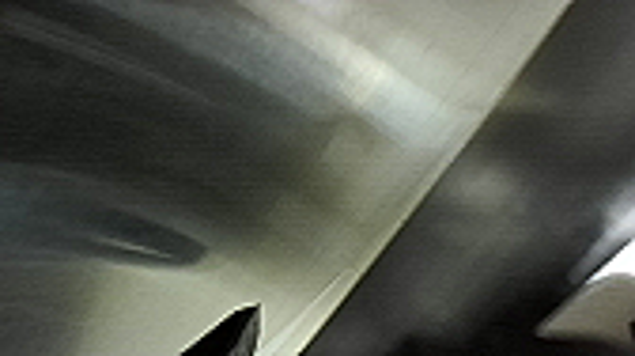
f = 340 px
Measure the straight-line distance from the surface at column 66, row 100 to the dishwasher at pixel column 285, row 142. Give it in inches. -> 2.4
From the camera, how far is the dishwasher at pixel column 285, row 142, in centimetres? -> 11.6
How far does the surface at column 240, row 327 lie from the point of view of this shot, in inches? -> 3.4
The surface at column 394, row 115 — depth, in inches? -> 5.3
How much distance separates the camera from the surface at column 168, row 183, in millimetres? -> 105
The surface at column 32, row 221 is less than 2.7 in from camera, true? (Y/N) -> N
